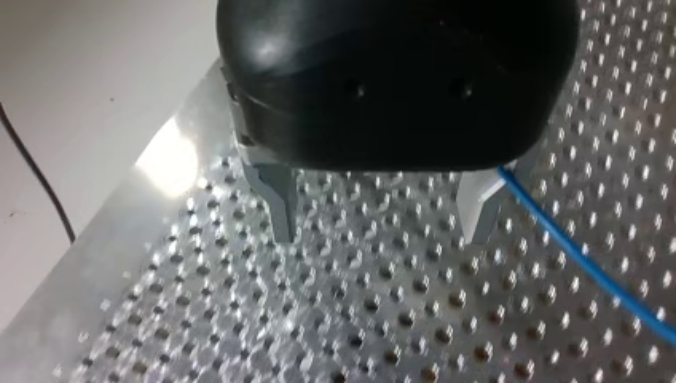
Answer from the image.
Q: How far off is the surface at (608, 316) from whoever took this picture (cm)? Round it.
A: About 24 cm
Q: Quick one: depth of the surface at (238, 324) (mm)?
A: About 267 mm
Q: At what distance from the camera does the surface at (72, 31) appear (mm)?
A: About 1626 mm
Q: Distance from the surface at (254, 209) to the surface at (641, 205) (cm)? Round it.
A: About 22 cm
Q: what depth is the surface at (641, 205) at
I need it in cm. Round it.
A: About 27 cm
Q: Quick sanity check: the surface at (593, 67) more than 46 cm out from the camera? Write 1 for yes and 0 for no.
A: 0
